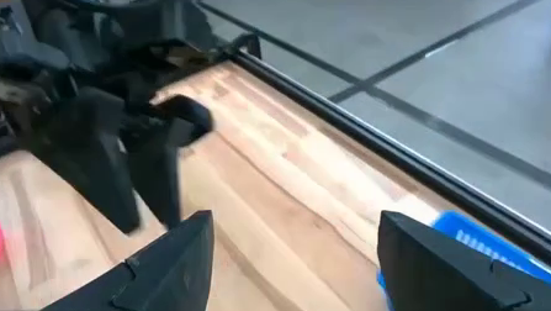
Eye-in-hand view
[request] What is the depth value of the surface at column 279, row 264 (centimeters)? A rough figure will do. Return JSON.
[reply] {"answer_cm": 42}
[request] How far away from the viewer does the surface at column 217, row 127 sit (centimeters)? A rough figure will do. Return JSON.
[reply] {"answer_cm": 61}
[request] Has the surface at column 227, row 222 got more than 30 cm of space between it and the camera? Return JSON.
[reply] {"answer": true}
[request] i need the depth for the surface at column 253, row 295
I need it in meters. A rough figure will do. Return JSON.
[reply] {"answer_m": 0.40}
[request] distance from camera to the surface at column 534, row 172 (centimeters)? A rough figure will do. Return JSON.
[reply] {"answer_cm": 165}
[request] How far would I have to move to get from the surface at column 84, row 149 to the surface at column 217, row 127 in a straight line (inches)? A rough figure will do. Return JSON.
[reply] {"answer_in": 16}
